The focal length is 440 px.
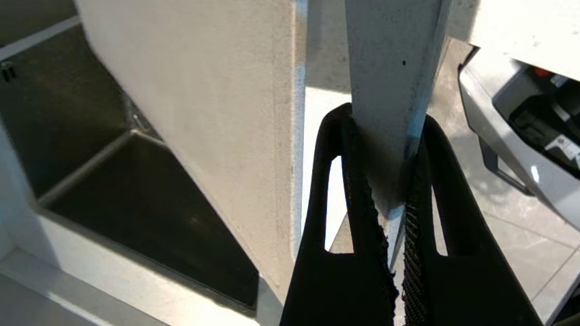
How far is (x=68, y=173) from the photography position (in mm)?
839

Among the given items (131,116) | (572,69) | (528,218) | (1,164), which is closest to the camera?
(572,69)

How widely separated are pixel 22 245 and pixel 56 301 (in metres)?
0.143

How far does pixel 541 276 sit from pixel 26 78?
4.800 feet

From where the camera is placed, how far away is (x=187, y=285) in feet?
2.232

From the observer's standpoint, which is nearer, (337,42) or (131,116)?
(337,42)

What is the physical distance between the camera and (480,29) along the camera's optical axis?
246mm

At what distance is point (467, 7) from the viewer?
24.1 centimetres

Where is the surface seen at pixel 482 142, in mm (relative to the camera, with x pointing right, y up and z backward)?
(464, 48, -1002)

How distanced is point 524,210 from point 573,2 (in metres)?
1.222

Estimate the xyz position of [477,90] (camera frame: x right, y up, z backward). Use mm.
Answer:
(426, 164, -938)

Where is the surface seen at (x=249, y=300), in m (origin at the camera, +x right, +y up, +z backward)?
(-0.055, -0.198, -0.656)

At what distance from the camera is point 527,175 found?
37.35 inches

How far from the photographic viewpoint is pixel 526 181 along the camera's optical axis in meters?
0.957

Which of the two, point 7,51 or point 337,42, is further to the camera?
point 7,51

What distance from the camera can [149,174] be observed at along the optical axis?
90.7 cm

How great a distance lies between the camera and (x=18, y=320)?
898mm

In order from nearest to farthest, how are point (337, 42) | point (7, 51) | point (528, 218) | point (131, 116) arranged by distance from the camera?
point (337, 42) → point (7, 51) → point (131, 116) → point (528, 218)

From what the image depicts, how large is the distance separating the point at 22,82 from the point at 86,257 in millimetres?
309

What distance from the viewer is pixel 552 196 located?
939mm

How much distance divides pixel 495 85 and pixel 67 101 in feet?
2.773

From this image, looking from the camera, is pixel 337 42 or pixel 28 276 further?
pixel 28 276

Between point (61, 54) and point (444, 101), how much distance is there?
962 mm
